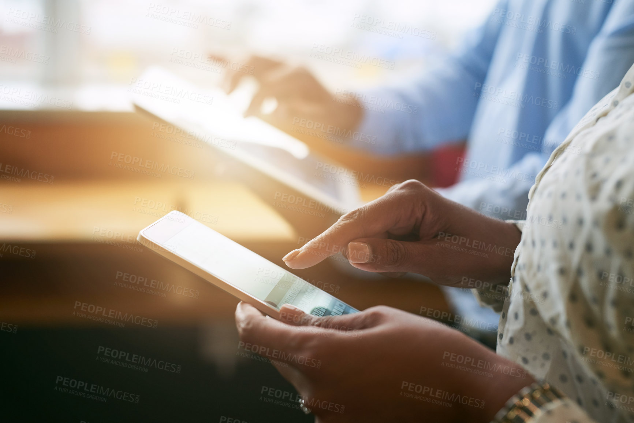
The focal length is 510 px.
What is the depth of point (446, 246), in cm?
28.0
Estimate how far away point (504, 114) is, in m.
0.482
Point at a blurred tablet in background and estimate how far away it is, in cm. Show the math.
Pixel: (243, 135)
Endpoints: (137, 78), (359, 202)
Span in pixels = sqrt((359 - 137)^2 + (202 - 78)^2) = 254 px
True span: about 21.0 cm
Distance = focal length * true span / span in pixels = 510 * 21.0 / 254 = 42.2 cm
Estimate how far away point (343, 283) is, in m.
0.499
